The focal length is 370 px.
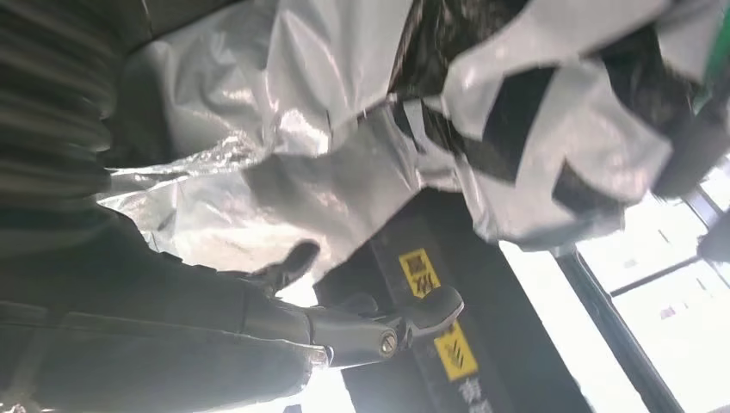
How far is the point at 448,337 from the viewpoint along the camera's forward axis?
10.02 inches
